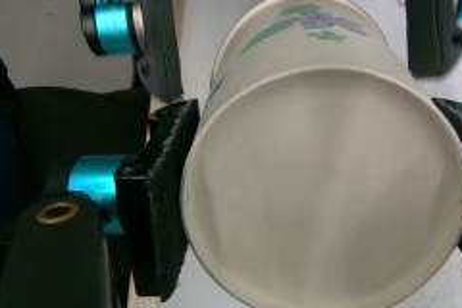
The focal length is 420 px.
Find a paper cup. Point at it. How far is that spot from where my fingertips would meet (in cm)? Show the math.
Where the fingertips would meet: at (314, 177), depth ~ 11.2 cm
Paper cup: at (324, 181), depth ~ 8.2 cm
Forward = object depth - fingertip depth = 8.2 - 11.2 = -3.0 cm
Right of the fingertips ~ 0.0 cm
Down from the fingertips ~ -0.1 cm
Straight-line distance = sqrt(forward**2 + right**2 + down**2) = sqrt((-3.0)**2 + 0.0**2 + (-0.1)**2) = 3.0 cm
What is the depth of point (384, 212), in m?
0.085
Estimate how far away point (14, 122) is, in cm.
35.2
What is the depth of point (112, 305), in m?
0.056
